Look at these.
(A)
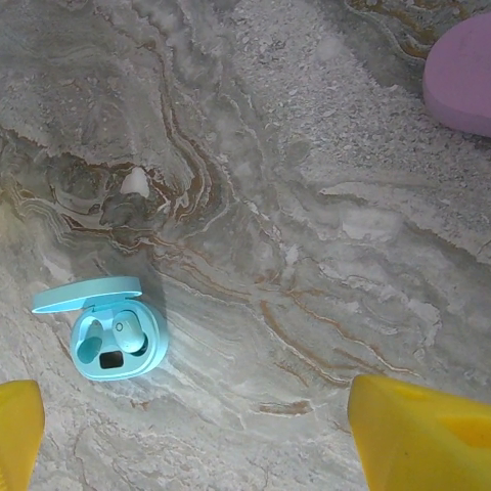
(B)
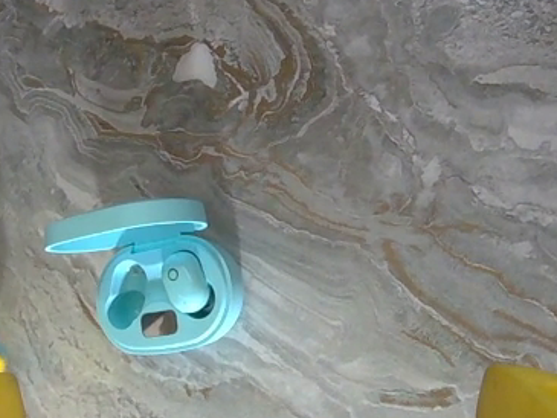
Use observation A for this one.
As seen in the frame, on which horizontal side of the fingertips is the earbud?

left

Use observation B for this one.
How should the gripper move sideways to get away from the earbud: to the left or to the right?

right

